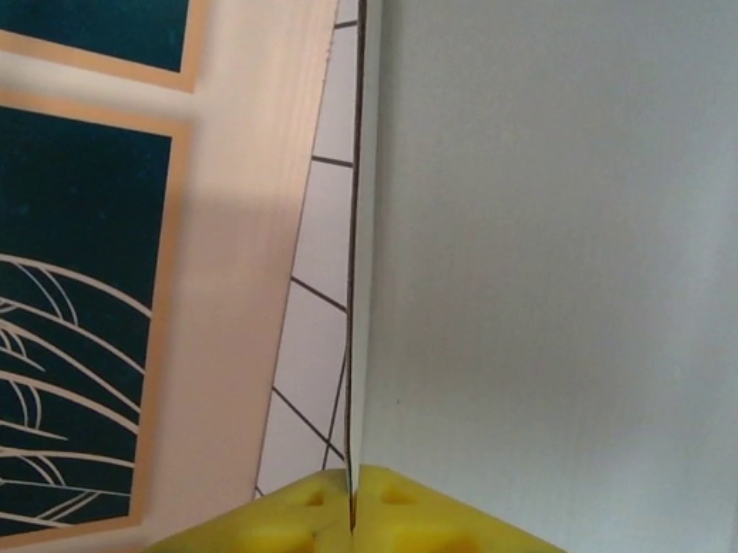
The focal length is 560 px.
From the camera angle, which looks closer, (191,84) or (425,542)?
(425,542)

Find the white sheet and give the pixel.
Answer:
(569, 232)

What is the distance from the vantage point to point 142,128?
1.235 ft

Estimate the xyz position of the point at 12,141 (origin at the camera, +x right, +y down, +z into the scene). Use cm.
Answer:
(-22.1, -8.4, 33.6)

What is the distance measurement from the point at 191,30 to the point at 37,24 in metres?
0.094

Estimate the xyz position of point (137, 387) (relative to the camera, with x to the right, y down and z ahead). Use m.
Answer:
(-0.179, 0.086, 0.421)

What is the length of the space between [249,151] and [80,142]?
118 mm

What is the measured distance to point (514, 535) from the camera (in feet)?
0.224

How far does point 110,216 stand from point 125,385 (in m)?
0.130

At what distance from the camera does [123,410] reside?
41.9 centimetres

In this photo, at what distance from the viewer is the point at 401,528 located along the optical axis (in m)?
0.070

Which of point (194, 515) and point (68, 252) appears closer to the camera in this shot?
point (68, 252)

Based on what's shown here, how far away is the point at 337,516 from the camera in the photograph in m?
0.072

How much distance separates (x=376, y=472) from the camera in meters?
0.088

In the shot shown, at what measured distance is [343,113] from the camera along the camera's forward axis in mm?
416

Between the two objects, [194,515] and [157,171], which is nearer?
[157,171]

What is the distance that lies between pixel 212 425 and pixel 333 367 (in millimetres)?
134

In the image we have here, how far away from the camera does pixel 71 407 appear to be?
39.7 centimetres
